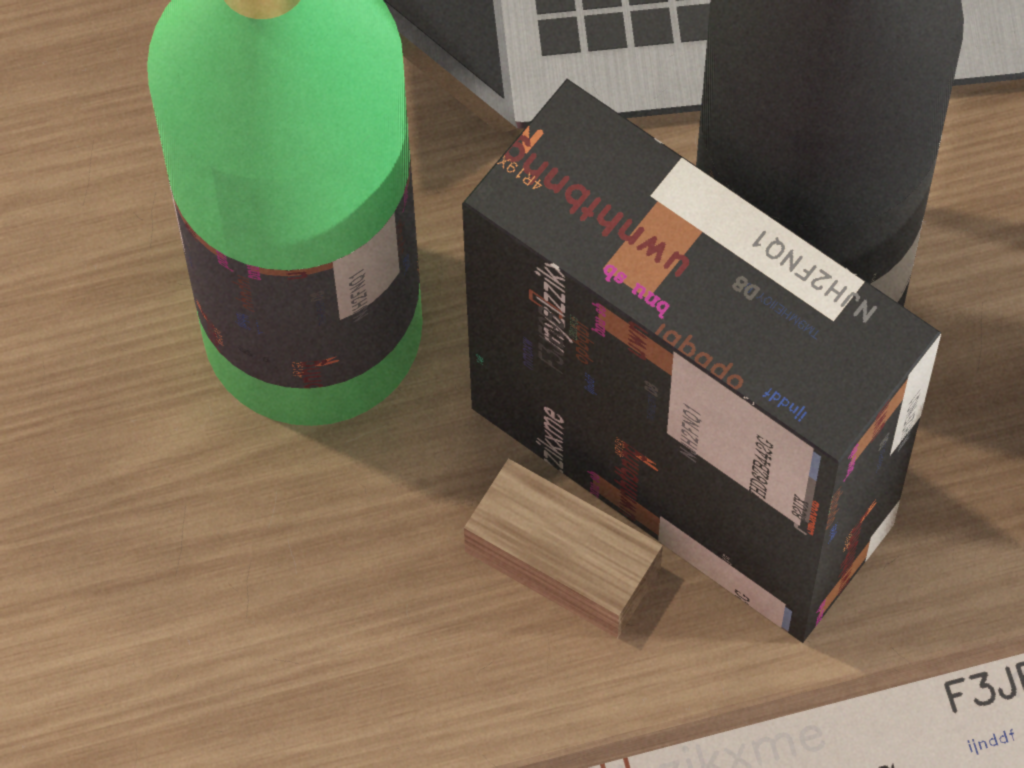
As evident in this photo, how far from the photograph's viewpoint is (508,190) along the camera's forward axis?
1364mm

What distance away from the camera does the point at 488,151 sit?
5.213 feet

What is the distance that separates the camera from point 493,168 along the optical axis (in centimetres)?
136.8

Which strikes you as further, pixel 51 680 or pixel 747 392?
pixel 51 680

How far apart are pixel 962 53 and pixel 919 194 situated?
0.598ft

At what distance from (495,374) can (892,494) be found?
15.7 centimetres

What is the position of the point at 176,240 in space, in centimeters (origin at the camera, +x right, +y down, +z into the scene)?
(-13.5, -5.8, 157.5)

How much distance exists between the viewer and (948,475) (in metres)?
1.536

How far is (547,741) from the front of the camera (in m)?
1.497

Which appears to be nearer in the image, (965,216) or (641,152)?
(641,152)

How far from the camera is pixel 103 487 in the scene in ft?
5.041

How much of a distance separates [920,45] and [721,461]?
0.572ft

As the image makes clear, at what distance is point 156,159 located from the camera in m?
1.589

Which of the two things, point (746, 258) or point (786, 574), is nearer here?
point (746, 258)

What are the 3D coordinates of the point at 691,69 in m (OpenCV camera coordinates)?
(0.073, -0.128, 1.589)

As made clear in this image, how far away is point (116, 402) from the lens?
5.084 ft

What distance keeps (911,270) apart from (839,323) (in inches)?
6.93
